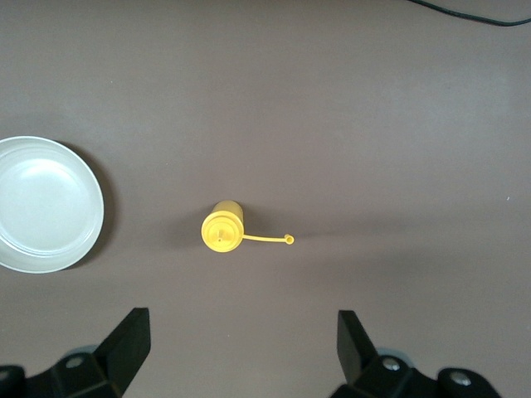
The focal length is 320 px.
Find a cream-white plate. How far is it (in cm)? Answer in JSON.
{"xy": [51, 192], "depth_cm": 47.3}
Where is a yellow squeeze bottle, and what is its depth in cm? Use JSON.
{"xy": [221, 230], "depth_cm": 34.9}
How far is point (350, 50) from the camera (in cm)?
47.8
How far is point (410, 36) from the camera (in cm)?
48.1
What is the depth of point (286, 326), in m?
0.53
